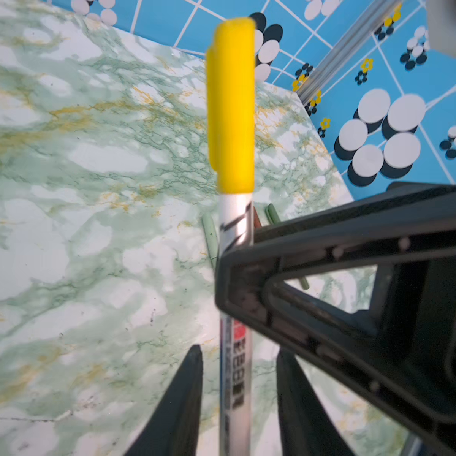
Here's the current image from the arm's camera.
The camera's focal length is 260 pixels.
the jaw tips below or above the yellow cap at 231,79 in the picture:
Below.
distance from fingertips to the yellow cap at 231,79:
8.8cm.
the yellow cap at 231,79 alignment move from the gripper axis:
0.1cm left and 8.7cm up.
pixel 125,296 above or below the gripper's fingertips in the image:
Above.
